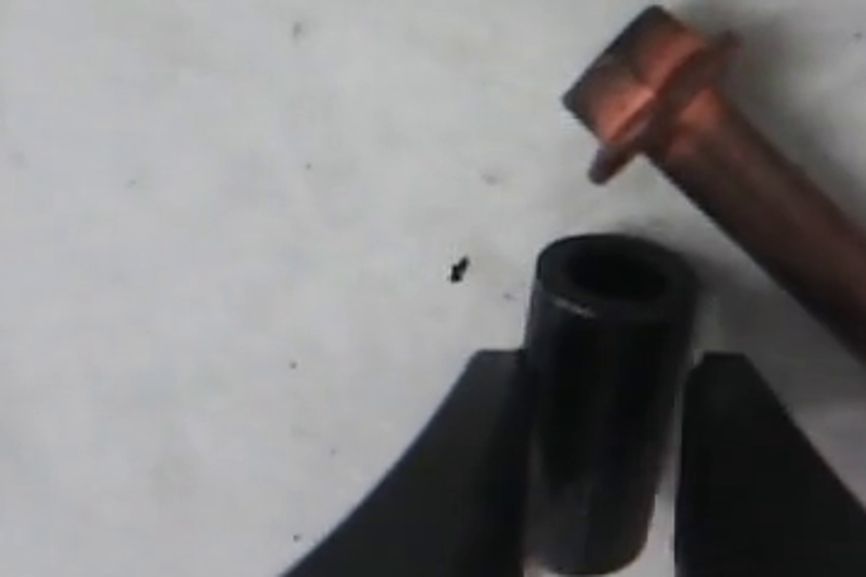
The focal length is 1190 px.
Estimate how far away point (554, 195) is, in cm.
13.9
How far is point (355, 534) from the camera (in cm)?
7.8
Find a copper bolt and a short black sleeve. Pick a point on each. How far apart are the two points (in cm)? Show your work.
Copper bolt: at (864, 321), depth ≈ 11.4 cm
Short black sleeve: at (612, 321), depth ≈ 11.0 cm
Offset in the image plane ≈ 2.4 cm
Depth offset = 11.4 - 11.0 = 0.4 cm
Straight-line distance = √(offset in the image plane² + depth offset²) = √(2.4² + 0.4²) = 2.4 cm
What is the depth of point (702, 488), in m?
0.097
